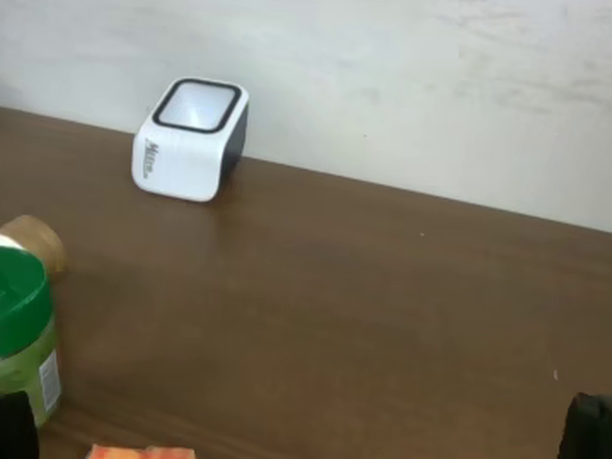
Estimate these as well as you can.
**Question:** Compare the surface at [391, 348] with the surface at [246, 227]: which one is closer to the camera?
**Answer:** surface at [391, 348]

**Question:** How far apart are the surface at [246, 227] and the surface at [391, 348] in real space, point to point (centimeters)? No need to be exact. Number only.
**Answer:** 19

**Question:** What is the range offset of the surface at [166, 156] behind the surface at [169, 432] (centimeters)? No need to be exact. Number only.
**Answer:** 22

